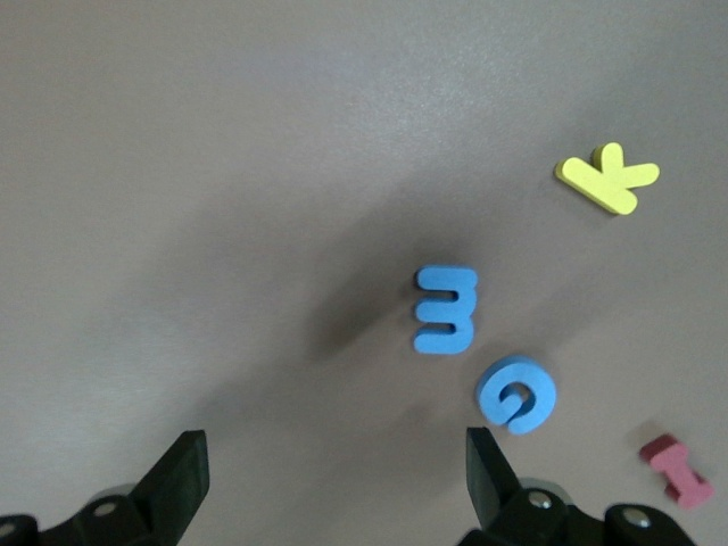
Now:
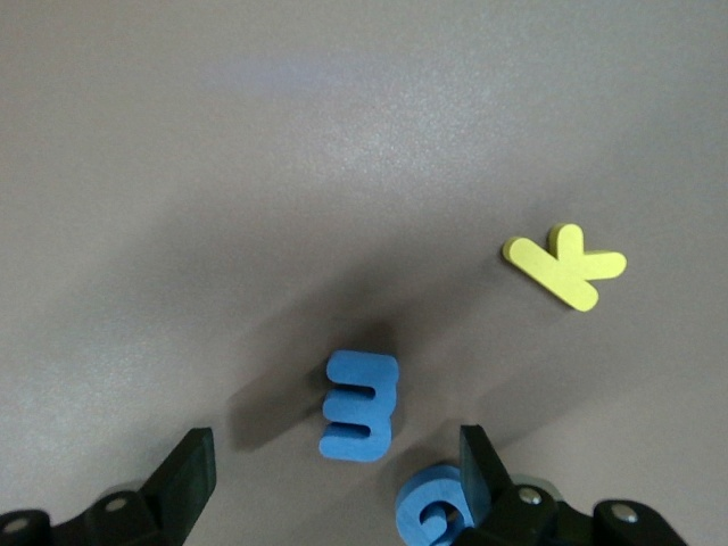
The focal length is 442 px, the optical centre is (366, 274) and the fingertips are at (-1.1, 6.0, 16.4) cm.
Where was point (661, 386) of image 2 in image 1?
[693, 275]
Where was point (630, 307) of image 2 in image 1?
[664, 209]
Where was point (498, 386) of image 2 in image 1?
[560, 285]
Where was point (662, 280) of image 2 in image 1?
[690, 184]
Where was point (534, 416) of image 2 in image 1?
[591, 310]
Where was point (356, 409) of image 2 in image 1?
[443, 310]
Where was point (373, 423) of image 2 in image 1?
[458, 321]
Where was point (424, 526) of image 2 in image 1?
[503, 403]
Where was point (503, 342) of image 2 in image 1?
[561, 248]
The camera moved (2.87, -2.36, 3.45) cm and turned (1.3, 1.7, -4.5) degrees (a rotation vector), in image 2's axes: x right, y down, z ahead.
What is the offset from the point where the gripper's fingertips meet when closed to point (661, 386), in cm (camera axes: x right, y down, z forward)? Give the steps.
In image 1: (693, 275)
Lens distortion: small
Corrected for the turn = (693, 275) rotated by (-1.3, -1.7, 4.5) degrees = (672, 310)
Parallax in y = 310 − 386 = -76 px
Pixels from centre = 310 − 274 = 36 px
Depth = (focal length × move down − pixels from centre × move ahead) / parallax = (442 × (-2.36) − 36 × 3.45) / (-76) = (-1043.12 − 124.2) / (-76) = -1167.32 / (-76) = 15.4 cm
Right of the camera ≈ 10.5 cm
Down from the camera ≈ 3.9 cm
From the fingertips = (right, down, depth) − fingertips = (10.5, 3.9, 15.4) − (-1.1, 6.0, 16.4) = (11.6, -2.1, -1.0) cm
Between the fingers? no
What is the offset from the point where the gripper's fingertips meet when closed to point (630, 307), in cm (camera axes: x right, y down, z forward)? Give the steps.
In image 1: (664, 209)
Lens distortion: small
Corrected for the turn = (664, 209) rotated by (-1.3, -1.7, 4.5) degrees = (648, 243)
Parallax in y = 243 − 307 = -64 px
Pixels from centre = 243 − 274 = -31 px
Depth = (focal length × move down − pixels from centre × move ahead) / parallax = (442 × (-2.36) − (-31) × 3.45) / (-64) = (-1043.12 − (-106.95)) / (-64) = -936.17 / (-64) = 14.6 cm
Right of the camera = (x − centre x) × depth / focal length = (630 − 366) × 14.6 / 442 = 8.7 cm
Down from the camera = (y − centre y) × depth / focal length = (307 − 274) × 14.6 / 442 = 1.1 cm
From the fingertips = (right, down, depth) − fingertips = (8.7, 1.1, 14.6) − (-1.1, 6.0, 16.4) = (9.8, -4.9, -1.8) cm
Between the fingers? no
